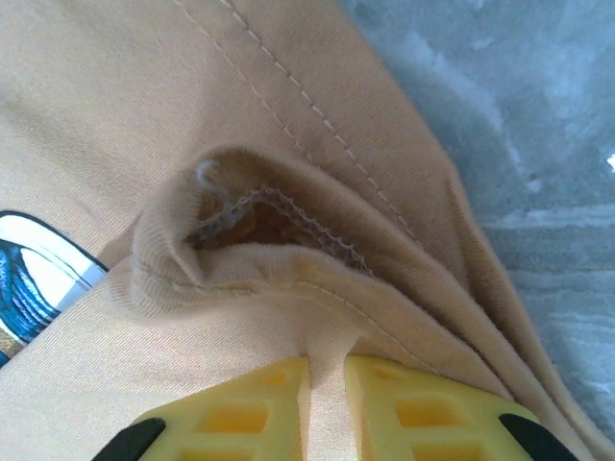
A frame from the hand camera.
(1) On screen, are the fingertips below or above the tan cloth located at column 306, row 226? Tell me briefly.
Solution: In the image, the fingertips are below the tan cloth located at column 306, row 226.
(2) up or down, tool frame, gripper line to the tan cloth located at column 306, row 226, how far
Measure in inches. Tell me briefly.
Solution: Looks like 1.5 in up.
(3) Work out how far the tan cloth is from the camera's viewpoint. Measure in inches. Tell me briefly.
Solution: 2.9 in or so.
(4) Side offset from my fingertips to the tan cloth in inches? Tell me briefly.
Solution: I'd say 0.2 in to the left.
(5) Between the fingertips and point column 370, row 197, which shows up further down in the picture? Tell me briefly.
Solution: In the picture, the fingertips appear further down.
